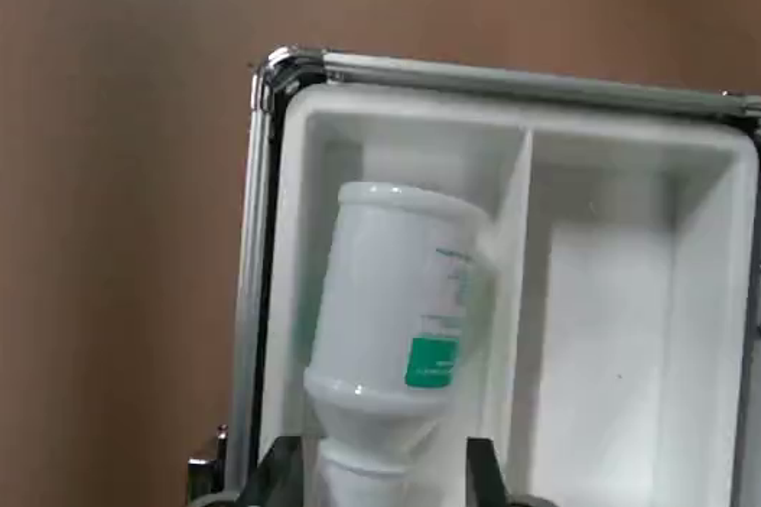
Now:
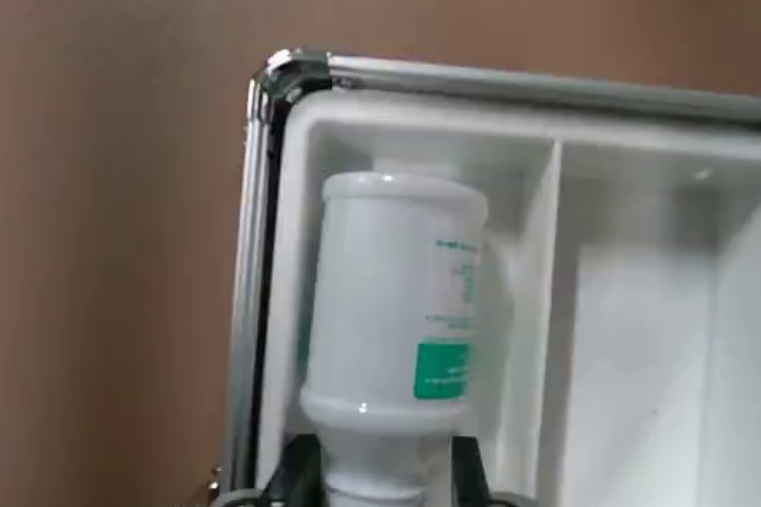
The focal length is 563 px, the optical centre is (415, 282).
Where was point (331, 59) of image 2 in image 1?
[326, 56]
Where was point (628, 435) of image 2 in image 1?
[595, 397]
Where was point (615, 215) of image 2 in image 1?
[584, 198]
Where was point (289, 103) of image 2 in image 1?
[288, 94]
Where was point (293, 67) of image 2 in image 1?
[292, 62]
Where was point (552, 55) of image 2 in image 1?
[531, 48]
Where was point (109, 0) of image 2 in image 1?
out of view
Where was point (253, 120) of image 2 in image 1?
[256, 110]
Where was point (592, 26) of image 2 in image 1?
[569, 21]
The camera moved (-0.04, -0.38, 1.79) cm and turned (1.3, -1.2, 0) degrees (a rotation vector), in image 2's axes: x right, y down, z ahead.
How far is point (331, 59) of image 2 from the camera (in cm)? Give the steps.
Match in image 1: (326, 56)
Lens distortion: small
Corrected for the turn = (326, 56) rotated by (-1.3, 1.2, 0) degrees = (339, 71)
Parallax in y = 71 - 59 = 12 px
Pixels from centre = 71 - 282 = -211 px
Depth = (focal length * move down - pixels from centre * move ahead) / parallax = (563 * (-0.38) - (-211) * 1.79) / 12 = (-213.94 - (-377.69)) / 12 = 163.75 / 12 = 13.6 cm
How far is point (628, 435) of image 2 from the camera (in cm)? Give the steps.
Match in image 1: (595, 397)
Lens distortion: small
Corrected for the turn = (595, 397) rotated by (-1.3, 1.2, 0) degrees = (609, 411)
Parallax in y = 411 - 435 = -24 px
Pixels from centre = 411 - 282 = 129 px
Depth = (focal length * move down - pixels from centre * move ahead) / parallax = (563 * (-0.38) - 129 * 1.79) / (-24) = (-213.94 - 230.91) / (-24) = -444.85 / (-24) = 18.5 cm
